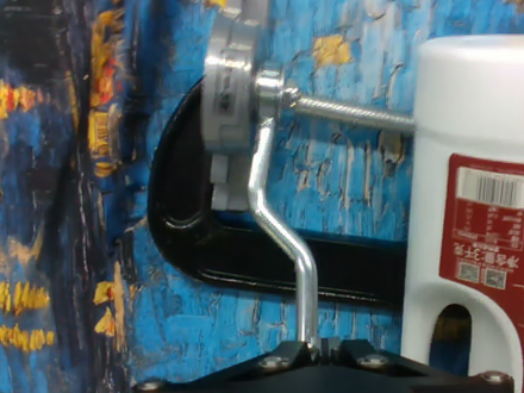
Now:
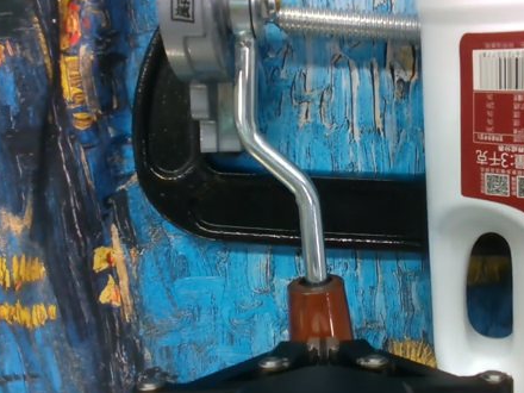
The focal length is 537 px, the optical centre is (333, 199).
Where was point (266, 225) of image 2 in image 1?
[259, 275]
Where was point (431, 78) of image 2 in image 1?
[422, 180]
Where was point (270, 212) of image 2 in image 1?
[265, 264]
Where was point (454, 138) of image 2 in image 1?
[437, 230]
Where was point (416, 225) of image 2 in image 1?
[391, 286]
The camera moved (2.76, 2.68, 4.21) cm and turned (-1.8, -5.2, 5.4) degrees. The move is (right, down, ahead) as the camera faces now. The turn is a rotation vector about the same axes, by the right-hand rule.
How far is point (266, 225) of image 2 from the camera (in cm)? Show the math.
Match in image 1: (259, 275)
Lens distortion: small
Corrected for the turn = (259, 275) rotated by (1.8, 5.2, -5.4) degrees = (315, 262)
Disparity in x = 315 - 266 = 49 px
Pixels from centre = 315 - 333 = -18 px
Depth = (focal length × move right - pixels from centre × move ahead) / disparity = (537 × 2.76 - (-18) × 4.21) / 49 = (1482.12 - (-75.78)) / 49 = 1557.9 / 49 = 31.8 cm
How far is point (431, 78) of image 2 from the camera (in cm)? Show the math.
Match in image 1: (422, 180)
Lens distortion: small
Corrected for the turn = (422, 180) rotated by (1.8, 5.2, -5.4) degrees = (470, 152)
Disparity in y = 152 - 78 = 74 px
Pixels from centre = 152 - 199 = -47 px
Depth = (focal length × move down - pixels from centre × move ahead) / disparity = (537 × 2.68 - (-47) × 4.21) / 74 = (1439.16 - (-197.87)) / 74 = 1637.03 / 74 = 22.1 cm
